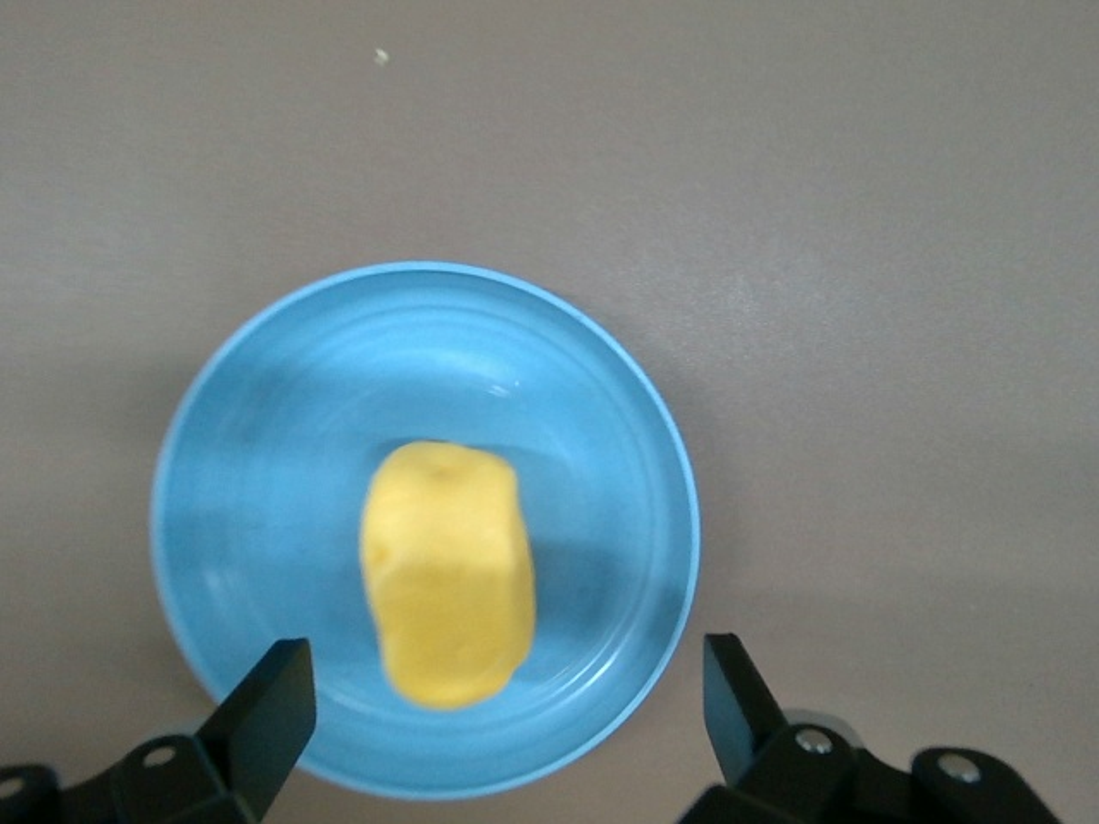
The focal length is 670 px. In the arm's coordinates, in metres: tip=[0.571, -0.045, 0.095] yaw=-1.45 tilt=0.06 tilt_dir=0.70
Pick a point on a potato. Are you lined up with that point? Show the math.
Potato: at (447, 572)
Going straight down, the gripper lands at: (526, 576)
Error right in the image ≈ -0.026 m
Error up in the image ≈ 0.005 m
Image right, in the arm's axes = (cos(yaw), sin(yaw)) = (cos(-1.45), sin(-1.45)) = (0.121, -0.993)
Image up, in the arm's axes = (-sin(yaw), cos(yaw)) = (0.993, 0.121)
Move = error right × image right + error up × image up = -0.026 × (0.121, -0.993) + 0.005 × (0.993, 0.121) = (0.002, 0.026) m
Goal = tip + move = (0.571, -0.045) + (0.002, 0.026) = (0.573, -0.019) m
Length of the move = √(0.002² + 0.026²) = 0.026 m
Lined up (within 0.02 m)? 0.026 ≥ 0.02, so no
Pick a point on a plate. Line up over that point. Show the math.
Plate: at (258, 515)
Going straight down, the gripper lands at: (526, 576)
Error right in the image ≈ -0.106 m
Error up in the image ≈ 0.015 m
Image right, in the arm's axes = (cos(yaw), sin(yaw)) = (cos(-1.45), sin(-1.45)) = (0.121, -0.993)
Image up, in the arm's axes = (-sin(yaw), cos(yaw)) = (0.993, 0.121)
Move = error right × image right + error up × image up = -0.106 × (0.121, -0.993) + 0.015 × (0.993, 0.121) = (0.002, 0.107) m
Goal = tip + move = (0.571, -0.045) + (0.002, 0.107) = (0.573, 0.062) m
Length of the move = √(0.002² + 0.107²) = 0.107 m
Lined up before moving (within 0.02 m)? 0.107 ≥ 0.02, so no
